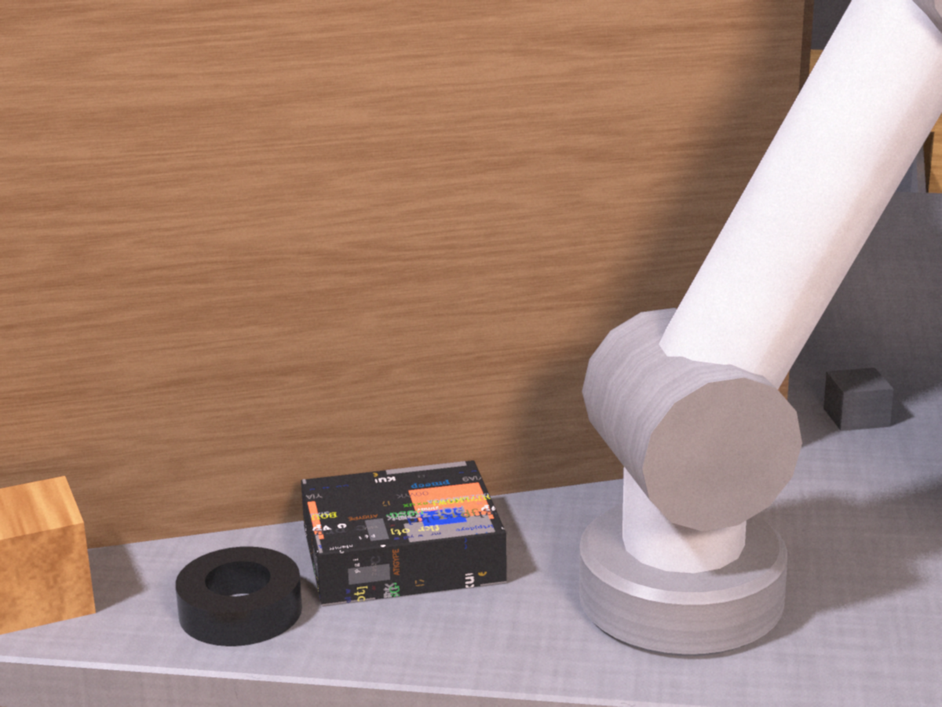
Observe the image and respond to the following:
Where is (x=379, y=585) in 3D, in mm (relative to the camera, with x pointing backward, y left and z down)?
(-819, 45, 115)

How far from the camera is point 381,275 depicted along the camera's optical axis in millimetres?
849

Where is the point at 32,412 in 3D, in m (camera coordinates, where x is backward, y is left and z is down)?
(-0.835, 0.221, 0.030)

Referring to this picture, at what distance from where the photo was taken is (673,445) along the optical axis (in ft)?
2.39

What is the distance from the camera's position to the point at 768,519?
88.8 cm

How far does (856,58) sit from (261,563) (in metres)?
0.37

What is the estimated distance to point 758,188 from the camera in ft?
2.41

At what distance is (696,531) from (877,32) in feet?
0.78

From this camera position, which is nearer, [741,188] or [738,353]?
[738,353]

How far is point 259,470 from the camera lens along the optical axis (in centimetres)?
87.7

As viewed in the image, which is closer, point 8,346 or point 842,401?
point 8,346

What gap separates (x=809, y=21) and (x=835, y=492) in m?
0.26

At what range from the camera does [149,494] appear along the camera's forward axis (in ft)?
2.85

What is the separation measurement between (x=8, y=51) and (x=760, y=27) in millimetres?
370

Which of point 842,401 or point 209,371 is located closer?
point 209,371

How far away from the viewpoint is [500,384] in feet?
2.92

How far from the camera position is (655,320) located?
2.569 ft

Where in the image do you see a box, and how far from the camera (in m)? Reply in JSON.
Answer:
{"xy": [402, 532], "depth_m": 0.822}
